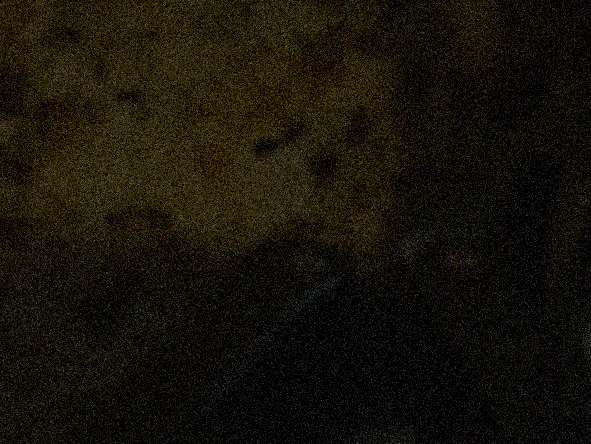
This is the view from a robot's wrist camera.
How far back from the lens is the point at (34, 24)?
Around 13 cm.
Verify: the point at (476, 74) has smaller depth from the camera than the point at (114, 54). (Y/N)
N.
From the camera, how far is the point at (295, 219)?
Around 17 cm.
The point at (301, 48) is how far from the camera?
Around 15 cm.
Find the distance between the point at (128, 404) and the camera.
Around 10 cm.
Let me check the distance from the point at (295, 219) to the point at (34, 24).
Around 5 cm.
